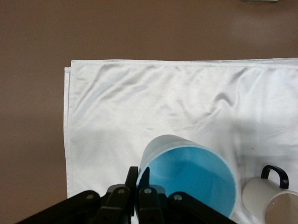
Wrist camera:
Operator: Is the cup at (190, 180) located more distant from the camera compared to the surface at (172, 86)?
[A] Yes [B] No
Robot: [B]
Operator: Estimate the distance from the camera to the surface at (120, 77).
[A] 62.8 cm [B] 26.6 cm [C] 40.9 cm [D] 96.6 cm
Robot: [C]
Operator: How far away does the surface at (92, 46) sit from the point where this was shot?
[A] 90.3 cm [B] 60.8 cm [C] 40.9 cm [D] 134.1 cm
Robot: [C]
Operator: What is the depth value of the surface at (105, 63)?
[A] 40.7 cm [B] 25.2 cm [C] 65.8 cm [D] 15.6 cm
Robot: [A]
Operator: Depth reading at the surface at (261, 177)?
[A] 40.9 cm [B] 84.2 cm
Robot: [A]
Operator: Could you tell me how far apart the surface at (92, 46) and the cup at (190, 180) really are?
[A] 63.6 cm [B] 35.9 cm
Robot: [B]
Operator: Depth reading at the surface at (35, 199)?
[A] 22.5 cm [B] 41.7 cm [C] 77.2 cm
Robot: [B]
